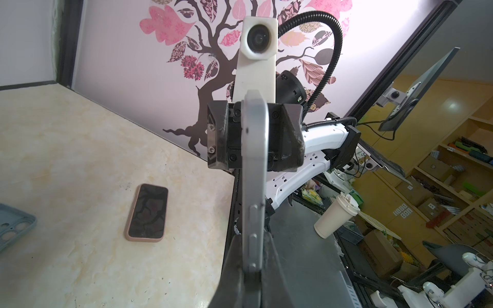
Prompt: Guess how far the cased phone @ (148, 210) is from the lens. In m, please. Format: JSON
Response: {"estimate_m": 0.415}

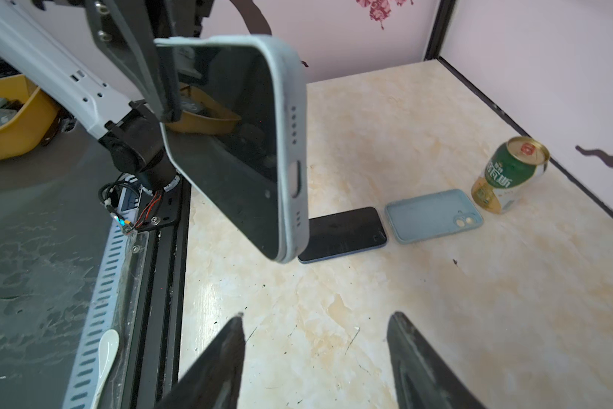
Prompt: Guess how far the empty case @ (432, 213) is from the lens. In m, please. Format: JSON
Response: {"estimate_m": 0.436}

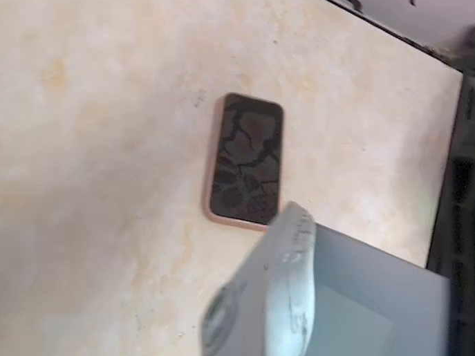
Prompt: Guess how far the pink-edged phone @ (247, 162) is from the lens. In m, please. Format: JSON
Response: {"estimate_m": 0.481}

